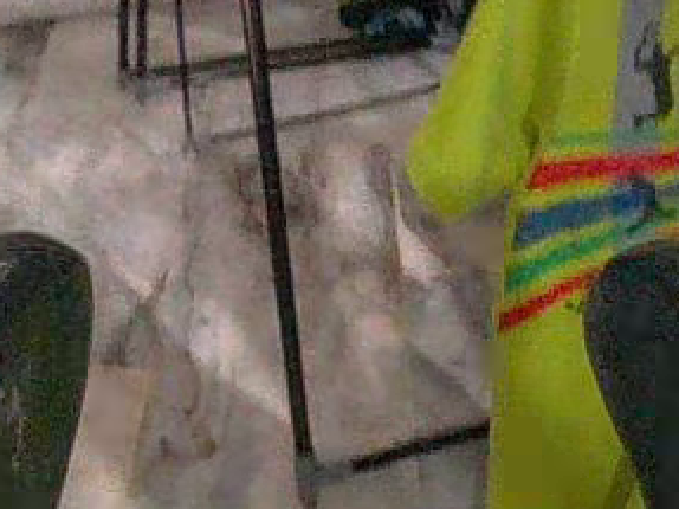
How far do you reckon point (486,34) is from point (448,375)? In m, please.
=> around 0.65 m
Which lies at a shorter distance from the camera: point (173,389) or point (654,20)?
=> point (654,20)
How far into the scene is point (486,34), counting from the camera? In m, please.
=> around 0.50 m
Point (448,375) — depth? In m, please.
=> around 1.10 m
